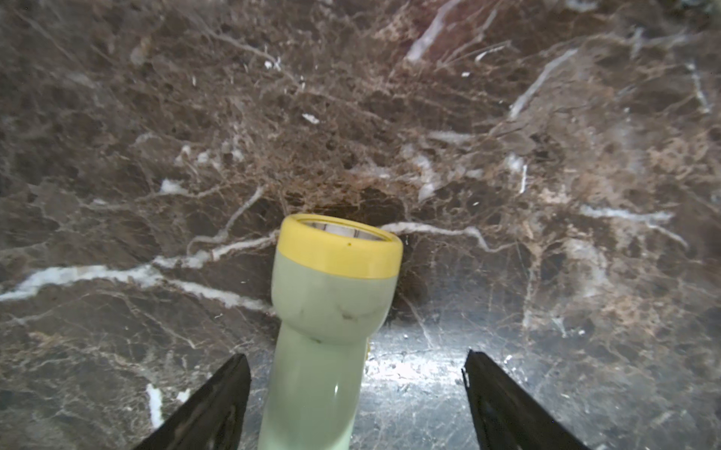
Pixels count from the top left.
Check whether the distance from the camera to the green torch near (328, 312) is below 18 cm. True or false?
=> true
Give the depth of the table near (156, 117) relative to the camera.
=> 11.1 cm
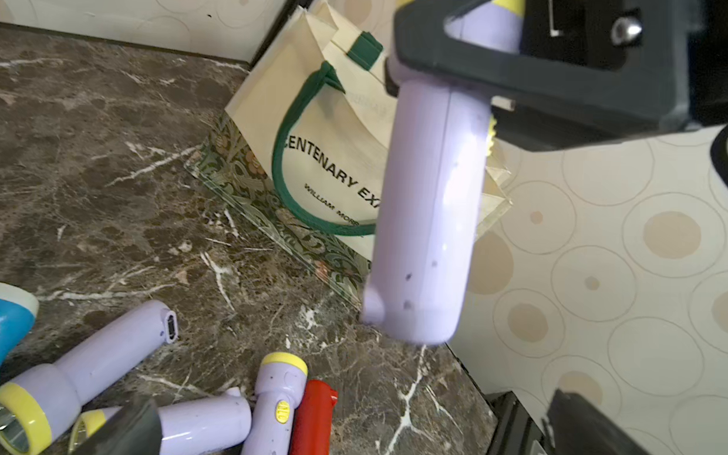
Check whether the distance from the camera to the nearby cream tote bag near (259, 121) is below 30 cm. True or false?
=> false
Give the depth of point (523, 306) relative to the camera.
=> 63.3 cm
